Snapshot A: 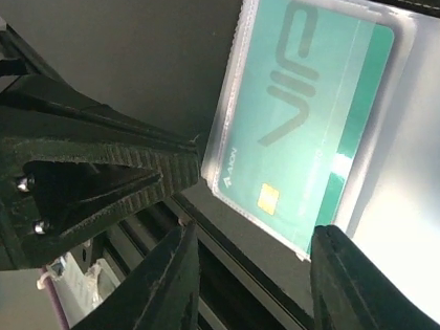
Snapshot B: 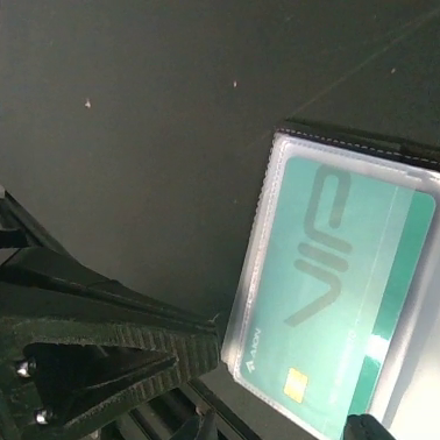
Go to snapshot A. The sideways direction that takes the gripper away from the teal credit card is left.
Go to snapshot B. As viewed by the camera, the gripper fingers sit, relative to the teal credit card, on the left.
